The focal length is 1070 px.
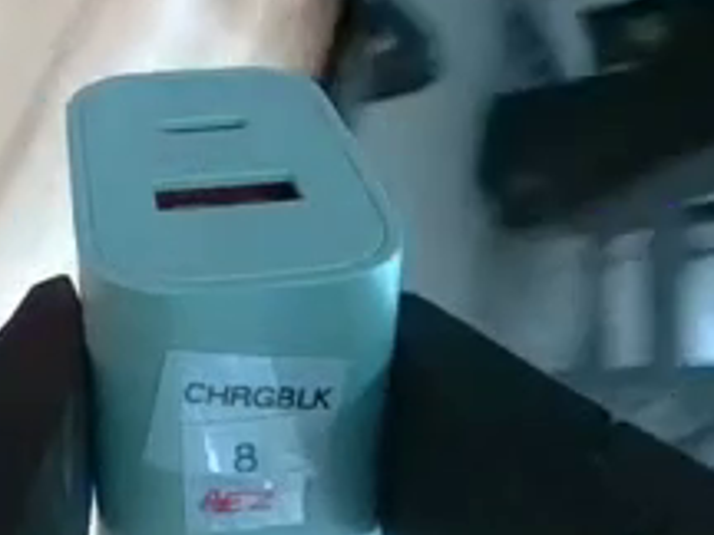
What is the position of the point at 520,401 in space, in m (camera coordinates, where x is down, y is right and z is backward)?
(0.010, 0.012, -0.085)

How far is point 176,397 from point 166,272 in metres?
0.010

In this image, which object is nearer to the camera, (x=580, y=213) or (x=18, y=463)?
(x=18, y=463)

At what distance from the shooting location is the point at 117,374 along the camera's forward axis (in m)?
0.085

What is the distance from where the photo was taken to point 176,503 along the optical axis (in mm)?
89

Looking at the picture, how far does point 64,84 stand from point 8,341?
0.274 metres

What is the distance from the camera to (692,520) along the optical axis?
70 mm

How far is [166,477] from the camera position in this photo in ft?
0.289

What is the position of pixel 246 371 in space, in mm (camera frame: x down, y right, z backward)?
(8, -9, -85)

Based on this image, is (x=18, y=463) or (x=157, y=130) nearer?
(x=18, y=463)

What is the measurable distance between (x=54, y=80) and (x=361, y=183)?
27.2 centimetres

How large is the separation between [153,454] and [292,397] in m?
0.012

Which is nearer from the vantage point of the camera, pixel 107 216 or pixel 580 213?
pixel 107 216

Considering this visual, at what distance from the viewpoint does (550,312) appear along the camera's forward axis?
3.697 meters

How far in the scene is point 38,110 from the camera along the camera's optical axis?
332mm

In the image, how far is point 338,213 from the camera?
9.1 cm

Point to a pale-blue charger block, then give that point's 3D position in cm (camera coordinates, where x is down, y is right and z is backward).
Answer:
(219,361), at (0.7, -1.1, -8.4)

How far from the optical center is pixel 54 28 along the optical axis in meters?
0.344
